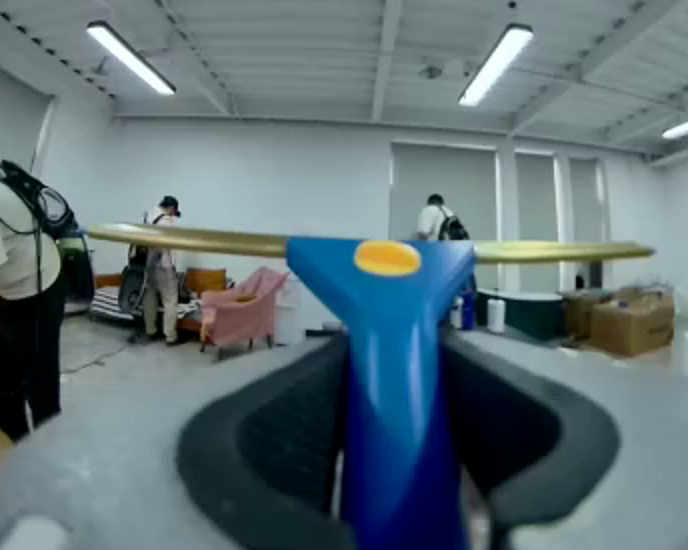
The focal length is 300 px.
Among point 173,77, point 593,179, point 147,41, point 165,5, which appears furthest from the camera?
point 593,179

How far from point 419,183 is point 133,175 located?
3.799 meters

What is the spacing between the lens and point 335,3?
153.9 cm

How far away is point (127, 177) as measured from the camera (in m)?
3.519

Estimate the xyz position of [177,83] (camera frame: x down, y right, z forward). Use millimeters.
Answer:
(-2066, -2014, 2816)

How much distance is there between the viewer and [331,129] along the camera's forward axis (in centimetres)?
346.7

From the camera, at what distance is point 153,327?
2.924 metres

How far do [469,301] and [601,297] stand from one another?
2756 mm

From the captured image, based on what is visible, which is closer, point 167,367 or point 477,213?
point 167,367

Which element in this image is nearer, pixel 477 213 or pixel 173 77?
pixel 173 77

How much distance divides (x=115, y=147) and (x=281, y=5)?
3.345m

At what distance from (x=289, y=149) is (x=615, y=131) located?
456.5 cm

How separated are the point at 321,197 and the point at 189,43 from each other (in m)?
2.169

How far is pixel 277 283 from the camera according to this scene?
108.15 inches

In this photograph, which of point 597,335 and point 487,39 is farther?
point 597,335

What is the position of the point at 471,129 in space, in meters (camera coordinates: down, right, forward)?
(-1.753, 1.568, 3.192)

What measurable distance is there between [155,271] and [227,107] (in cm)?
198.0

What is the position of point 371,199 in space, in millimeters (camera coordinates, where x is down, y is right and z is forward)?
(-907, 320, 3544)

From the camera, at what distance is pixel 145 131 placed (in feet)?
11.384

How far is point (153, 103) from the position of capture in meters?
3.248

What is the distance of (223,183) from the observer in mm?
3531

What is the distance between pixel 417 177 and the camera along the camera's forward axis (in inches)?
140.98

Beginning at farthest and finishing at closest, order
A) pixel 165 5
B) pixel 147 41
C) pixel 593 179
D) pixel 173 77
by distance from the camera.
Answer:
pixel 593 179 → pixel 173 77 → pixel 147 41 → pixel 165 5
